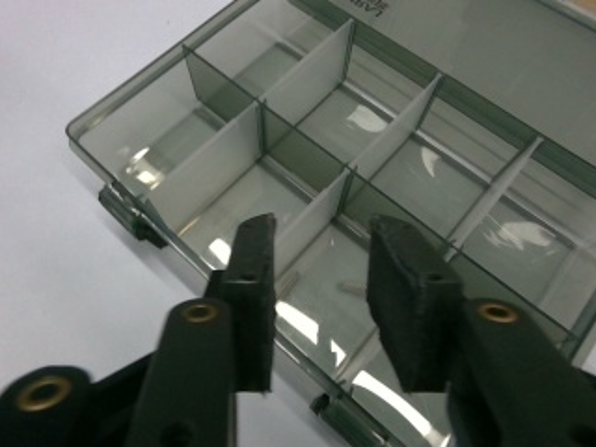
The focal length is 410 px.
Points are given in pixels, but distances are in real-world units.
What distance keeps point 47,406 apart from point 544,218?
20.9 cm

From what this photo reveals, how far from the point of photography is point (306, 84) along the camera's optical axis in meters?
0.190

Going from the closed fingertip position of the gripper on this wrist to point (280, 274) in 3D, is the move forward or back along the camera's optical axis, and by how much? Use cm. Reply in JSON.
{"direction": "forward", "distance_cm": 6.6}

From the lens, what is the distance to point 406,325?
7.9cm

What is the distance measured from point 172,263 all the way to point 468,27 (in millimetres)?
216

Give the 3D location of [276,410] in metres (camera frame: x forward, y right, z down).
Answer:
(0.158, -0.009, 0.073)

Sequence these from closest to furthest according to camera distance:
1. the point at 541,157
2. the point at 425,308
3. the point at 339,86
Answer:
the point at 425,308 < the point at 541,157 < the point at 339,86

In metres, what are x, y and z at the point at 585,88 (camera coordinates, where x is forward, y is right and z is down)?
(0.224, 0.157, -0.074)

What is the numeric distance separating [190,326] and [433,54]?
0.730 ft

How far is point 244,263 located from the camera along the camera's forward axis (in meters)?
0.082

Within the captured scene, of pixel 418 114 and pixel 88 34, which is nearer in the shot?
pixel 418 114

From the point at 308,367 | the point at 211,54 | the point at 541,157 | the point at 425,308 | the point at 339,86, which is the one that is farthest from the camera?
the point at 339,86

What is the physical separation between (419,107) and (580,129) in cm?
10.2

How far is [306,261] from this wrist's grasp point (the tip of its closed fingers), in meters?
0.069

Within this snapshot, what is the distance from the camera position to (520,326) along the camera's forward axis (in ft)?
0.216

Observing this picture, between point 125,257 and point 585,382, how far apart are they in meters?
0.172

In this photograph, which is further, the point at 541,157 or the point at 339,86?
the point at 339,86

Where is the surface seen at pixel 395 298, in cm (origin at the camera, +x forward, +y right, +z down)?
(8.5, 2.0, 1.6)

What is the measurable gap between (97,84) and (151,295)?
12.6cm

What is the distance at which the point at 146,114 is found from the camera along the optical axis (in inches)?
7.27

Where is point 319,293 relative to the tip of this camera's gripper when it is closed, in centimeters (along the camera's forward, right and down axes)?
(6.3, 0.3, 2.4)

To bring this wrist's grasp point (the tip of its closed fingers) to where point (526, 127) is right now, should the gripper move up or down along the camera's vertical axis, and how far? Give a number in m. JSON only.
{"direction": "up", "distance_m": 0.045}

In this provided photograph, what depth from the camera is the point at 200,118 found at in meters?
0.210

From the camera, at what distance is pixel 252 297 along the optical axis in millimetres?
75

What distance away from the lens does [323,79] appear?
0.199m

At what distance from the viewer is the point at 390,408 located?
0.524 feet

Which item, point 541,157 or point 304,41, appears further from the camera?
point 304,41
